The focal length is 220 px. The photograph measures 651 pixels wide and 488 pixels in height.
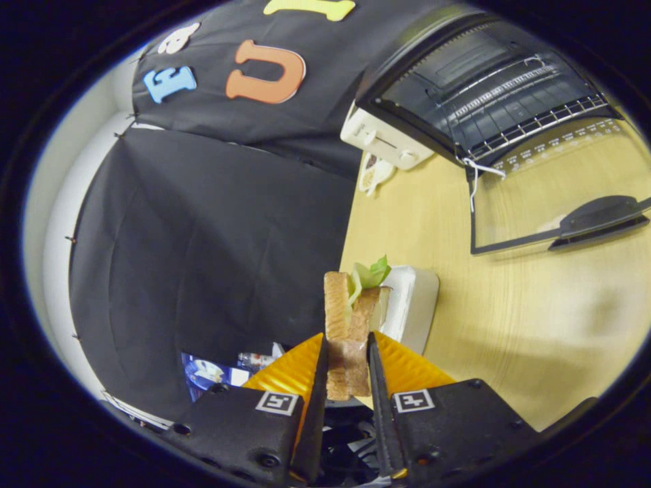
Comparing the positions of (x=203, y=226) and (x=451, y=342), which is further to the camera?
(x=203, y=226)

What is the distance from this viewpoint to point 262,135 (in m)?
0.752

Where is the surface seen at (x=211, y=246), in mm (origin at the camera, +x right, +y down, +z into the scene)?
(-489, 7, 868)

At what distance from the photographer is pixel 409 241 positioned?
0.339 meters

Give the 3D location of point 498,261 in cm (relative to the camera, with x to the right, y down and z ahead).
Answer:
(18.2, 1.9, 18.4)

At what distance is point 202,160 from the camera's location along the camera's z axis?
0.782m

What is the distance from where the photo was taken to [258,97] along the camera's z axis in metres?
0.576

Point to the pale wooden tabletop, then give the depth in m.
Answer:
(519, 325), 0.134 m

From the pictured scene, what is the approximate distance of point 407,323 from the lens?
20.7 cm

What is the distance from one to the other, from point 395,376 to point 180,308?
1074mm

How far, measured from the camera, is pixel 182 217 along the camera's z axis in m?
0.814

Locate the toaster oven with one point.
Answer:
(485,88)

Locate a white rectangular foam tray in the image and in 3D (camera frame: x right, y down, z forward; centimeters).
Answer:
[411, 305], at (8.8, 7.3, 21.1)

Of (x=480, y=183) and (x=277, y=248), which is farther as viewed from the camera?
(x=277, y=248)

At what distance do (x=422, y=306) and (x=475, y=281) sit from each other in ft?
0.226

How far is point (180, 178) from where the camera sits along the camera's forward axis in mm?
778

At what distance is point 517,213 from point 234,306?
1034 mm

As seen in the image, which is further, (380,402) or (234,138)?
(234,138)

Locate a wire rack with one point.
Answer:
(519, 102)

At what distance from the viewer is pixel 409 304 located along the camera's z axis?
0.690 feet

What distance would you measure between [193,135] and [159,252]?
60.9 centimetres
